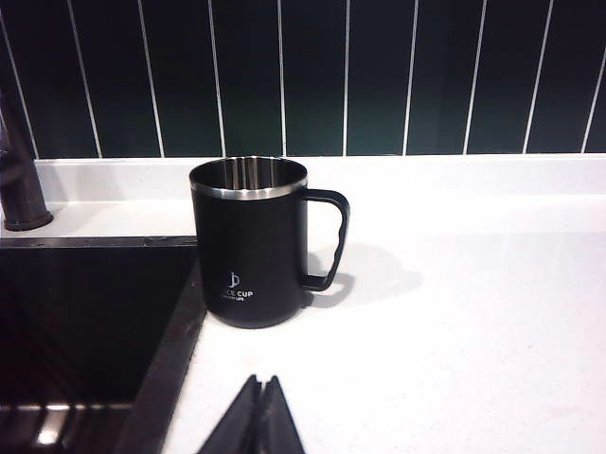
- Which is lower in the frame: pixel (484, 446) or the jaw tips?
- Pixel (484, 446)
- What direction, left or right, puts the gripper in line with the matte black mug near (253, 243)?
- Left
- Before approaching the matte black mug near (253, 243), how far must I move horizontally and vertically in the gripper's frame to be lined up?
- 0.032 m to the left and 0.081 m down
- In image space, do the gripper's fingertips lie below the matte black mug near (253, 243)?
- Yes
